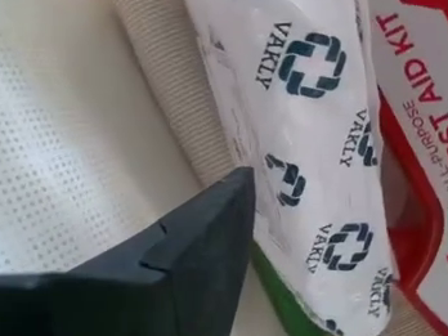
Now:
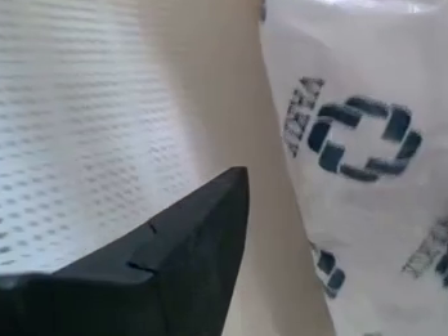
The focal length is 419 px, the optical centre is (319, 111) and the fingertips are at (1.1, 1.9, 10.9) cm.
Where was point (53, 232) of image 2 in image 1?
out of view
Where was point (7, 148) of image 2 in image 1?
out of view
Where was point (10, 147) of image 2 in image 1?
out of view
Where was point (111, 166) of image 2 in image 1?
[20, 181]
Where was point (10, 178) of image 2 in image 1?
out of view
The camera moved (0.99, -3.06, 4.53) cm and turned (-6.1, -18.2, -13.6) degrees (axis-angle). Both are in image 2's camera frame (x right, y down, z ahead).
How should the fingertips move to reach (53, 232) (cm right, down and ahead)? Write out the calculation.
Same point in image 1: out of view, so can't triangulate
Depth ~ 11.6 cm
Right of the camera = (x - centre x) * depth / focal length = (53 - 319) * 11.6 / 419 = -7.4 cm
Down from the camera = (y - centre y) * depth / focal length = (232 - 111) * 11.6 / 419 = 3.3 cm
From the fingertips = (right, down, depth) - fingertips = (-7.4, 3.3, 11.6) - (1.1, 1.9, 10.9) = (-8.5, 1.4, 0.7) cm
Between the fingers? no
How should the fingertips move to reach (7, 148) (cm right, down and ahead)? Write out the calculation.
Same point in image 1: out of view, so can't triangulate
Depth ~ 11.1 cm
Right of the camera = (x - centre x) * depth / focal length = (7 - 319) * 11.1 / 419 = -8.3 cm
Down from the camera = (y - centre y) * depth / focal length = (148 - 111) * 11.1 / 419 = 1.0 cm
From the fingertips = (right, down, depth) - fingertips = (-8.3, 1.0, 11.1) - (1.1, 1.9, 10.9) = (-9.4, -0.9, 0.2) cm
Between the fingers? no
